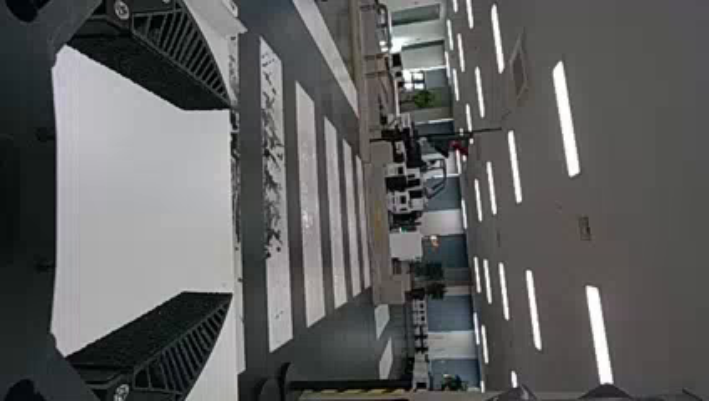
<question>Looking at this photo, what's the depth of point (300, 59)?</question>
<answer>about 11.8 ft</answer>
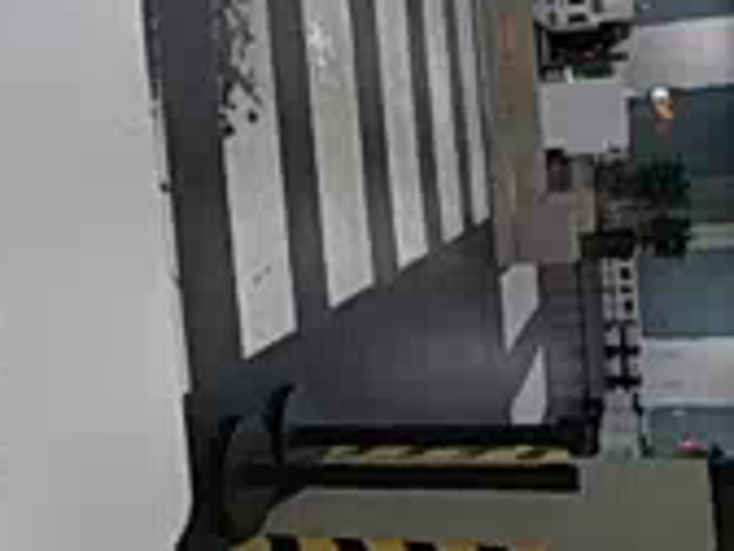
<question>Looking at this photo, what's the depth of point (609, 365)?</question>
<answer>about 49.9 ft</answer>
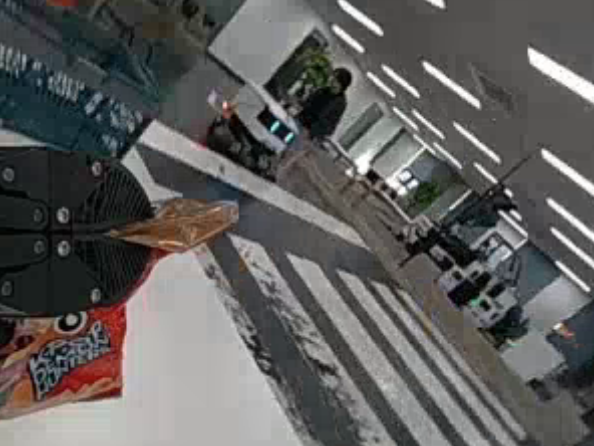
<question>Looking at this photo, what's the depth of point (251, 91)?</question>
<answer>about 15.7 ft</answer>
